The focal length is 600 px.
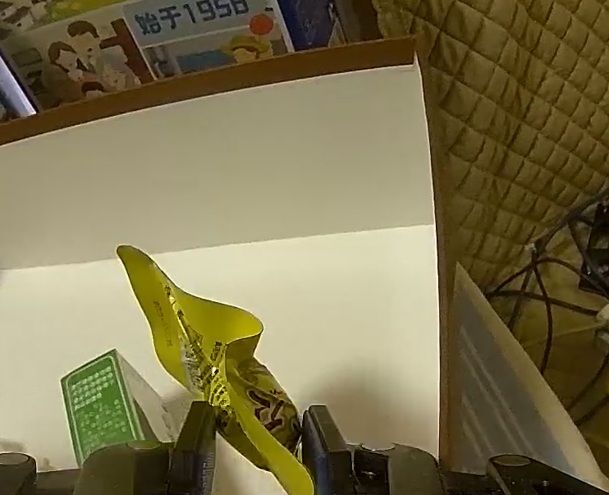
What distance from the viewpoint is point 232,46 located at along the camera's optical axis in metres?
0.36

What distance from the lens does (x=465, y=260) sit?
0.63m

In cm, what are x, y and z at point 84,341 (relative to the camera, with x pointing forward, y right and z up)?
(34.6, -13.0, -5.5)

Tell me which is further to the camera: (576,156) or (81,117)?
(576,156)

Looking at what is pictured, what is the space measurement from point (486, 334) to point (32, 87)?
35.5 centimetres

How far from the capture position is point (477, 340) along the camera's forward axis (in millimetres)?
280

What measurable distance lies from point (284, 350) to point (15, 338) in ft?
0.61

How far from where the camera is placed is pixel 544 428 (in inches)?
9.55

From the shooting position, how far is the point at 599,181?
0.65 m

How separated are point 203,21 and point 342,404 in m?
0.23

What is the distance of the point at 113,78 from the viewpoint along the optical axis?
0.40 m

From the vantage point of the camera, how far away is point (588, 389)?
55.5cm

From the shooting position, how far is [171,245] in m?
0.37

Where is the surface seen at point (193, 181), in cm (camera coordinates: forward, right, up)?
(32.4, -5.9, 3.5)

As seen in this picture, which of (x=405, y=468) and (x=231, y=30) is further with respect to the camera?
(x=231, y=30)

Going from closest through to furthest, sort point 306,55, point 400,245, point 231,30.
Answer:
1. point 306,55
2. point 400,245
3. point 231,30

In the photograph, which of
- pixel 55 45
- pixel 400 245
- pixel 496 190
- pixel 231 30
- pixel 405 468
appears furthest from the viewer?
pixel 496 190

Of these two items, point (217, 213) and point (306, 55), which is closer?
point (306, 55)

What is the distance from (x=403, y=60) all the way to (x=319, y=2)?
15.5cm

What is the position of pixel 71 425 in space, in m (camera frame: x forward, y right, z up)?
(0.237, -0.097, -0.074)

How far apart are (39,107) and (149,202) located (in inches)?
6.59

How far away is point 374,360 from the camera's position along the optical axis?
0.29 meters

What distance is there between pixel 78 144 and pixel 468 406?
9.28 inches
